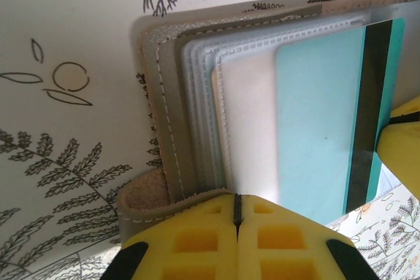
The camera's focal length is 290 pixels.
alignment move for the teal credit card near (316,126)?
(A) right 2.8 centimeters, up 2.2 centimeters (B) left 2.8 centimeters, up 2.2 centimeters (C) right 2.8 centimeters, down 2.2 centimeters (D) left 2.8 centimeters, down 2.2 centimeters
A
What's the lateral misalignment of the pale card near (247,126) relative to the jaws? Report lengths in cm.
right 0.3 centimeters
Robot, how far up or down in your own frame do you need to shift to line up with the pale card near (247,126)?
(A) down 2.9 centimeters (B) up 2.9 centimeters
B
